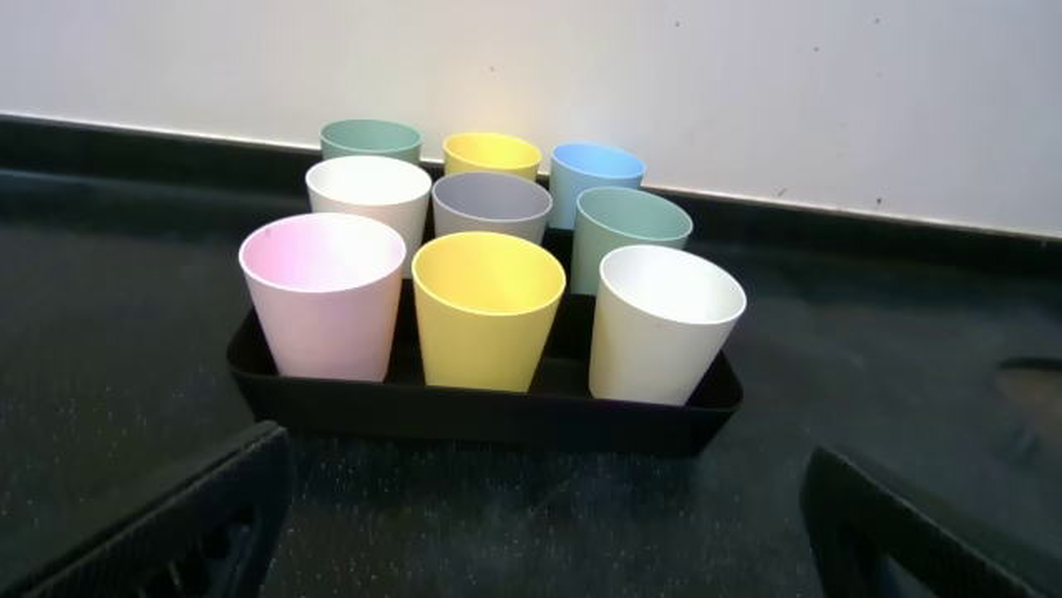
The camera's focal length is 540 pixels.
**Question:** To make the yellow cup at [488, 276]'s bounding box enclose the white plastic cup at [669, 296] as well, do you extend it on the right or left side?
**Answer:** right

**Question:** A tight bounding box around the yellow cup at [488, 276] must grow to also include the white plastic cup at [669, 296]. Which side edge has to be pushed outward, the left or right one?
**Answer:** right

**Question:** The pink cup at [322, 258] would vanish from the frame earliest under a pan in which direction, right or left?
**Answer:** right

